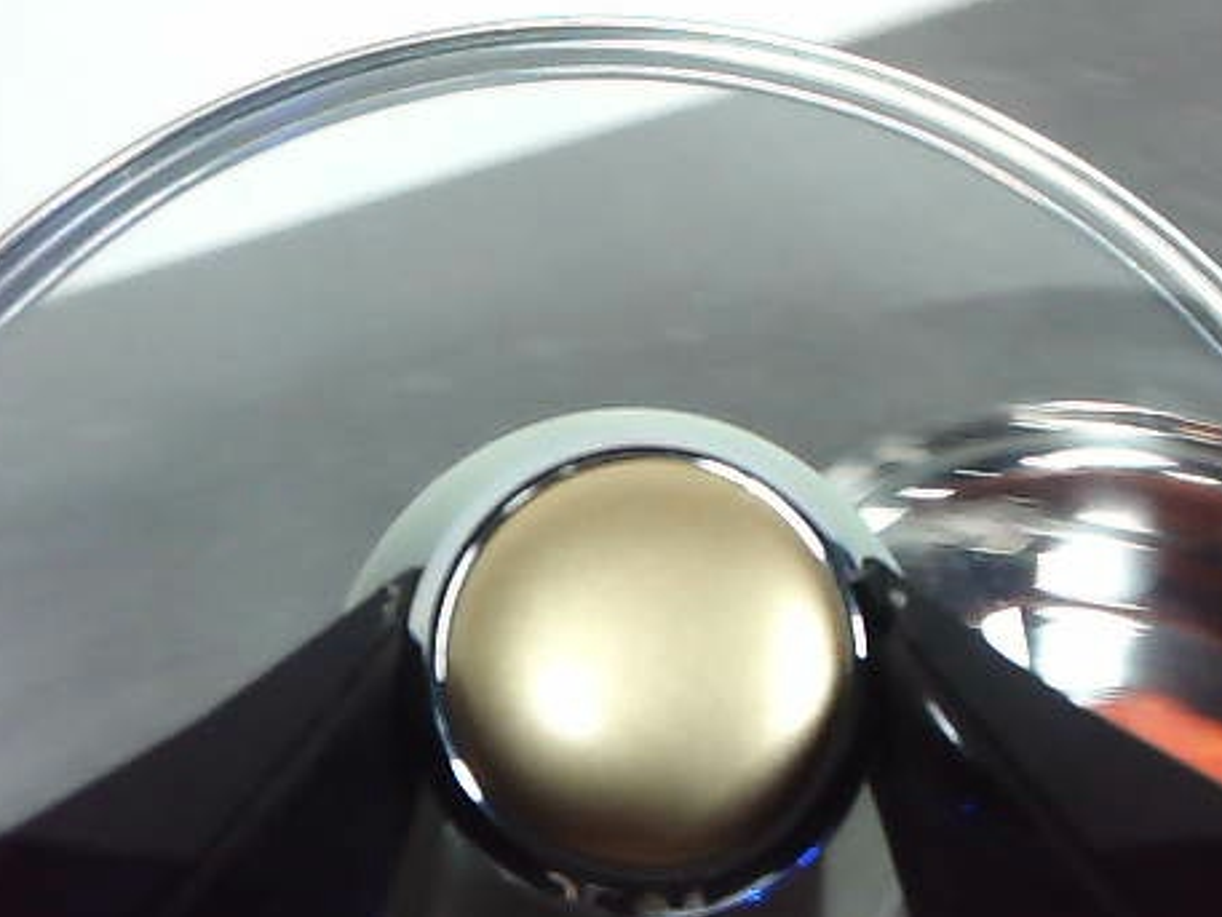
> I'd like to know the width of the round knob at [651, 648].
3.5 cm.
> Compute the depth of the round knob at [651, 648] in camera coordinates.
10.3 cm.
